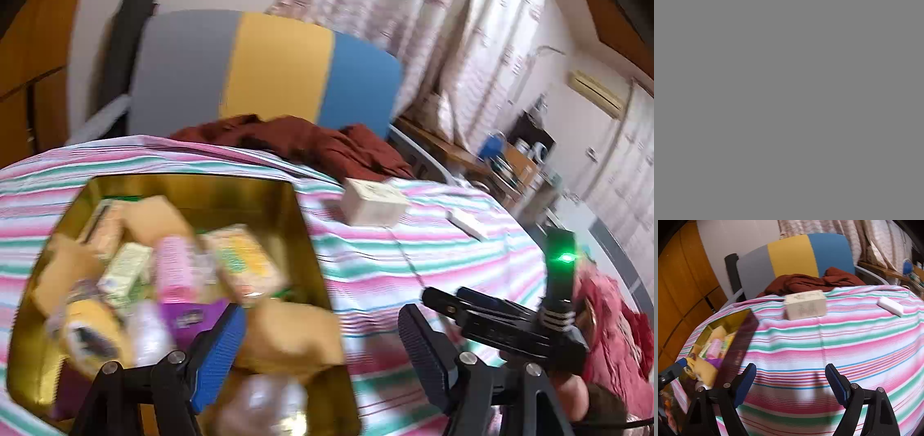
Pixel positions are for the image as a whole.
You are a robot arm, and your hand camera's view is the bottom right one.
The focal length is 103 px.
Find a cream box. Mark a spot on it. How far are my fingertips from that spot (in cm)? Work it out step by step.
Where the fingertips would meet: pixel (791, 364), depth ≈ 12.9 cm
Cream box: pixel (804, 305), depth ≈ 22.6 cm
Forward = object depth - fingertip depth = 22.6 - 12.9 = 9.7 cm
Right of the fingertips ≈ 3.2 cm
Down from the fingertips ≈ -10.8 cm
Total distance = √(forward² + right² + down²) = √(9.7² + 3.2² + (-10.8)²) = 14.9 cm
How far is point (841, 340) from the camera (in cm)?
18.3
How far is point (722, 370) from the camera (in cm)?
14.6
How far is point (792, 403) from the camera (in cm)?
12.9
